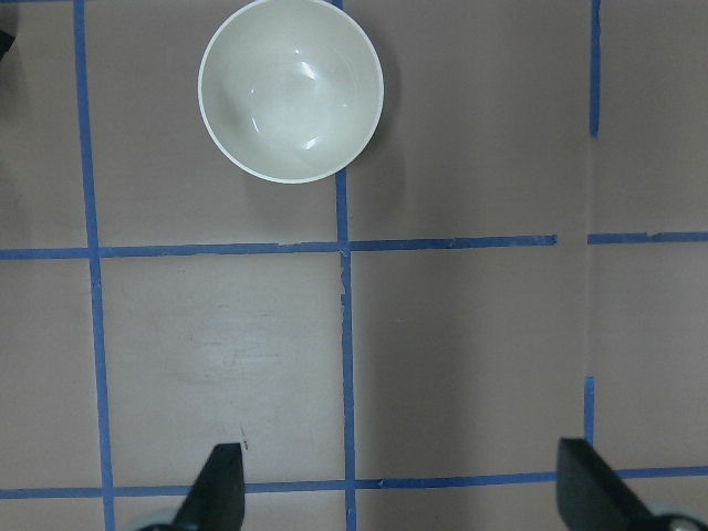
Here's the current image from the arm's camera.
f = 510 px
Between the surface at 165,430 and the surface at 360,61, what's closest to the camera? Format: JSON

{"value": "surface at 360,61"}

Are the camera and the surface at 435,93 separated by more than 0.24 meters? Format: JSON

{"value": true}

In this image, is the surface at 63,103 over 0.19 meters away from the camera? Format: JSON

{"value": true}

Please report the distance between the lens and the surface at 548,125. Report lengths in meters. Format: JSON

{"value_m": 0.489}

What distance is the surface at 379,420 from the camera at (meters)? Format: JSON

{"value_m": 0.507}

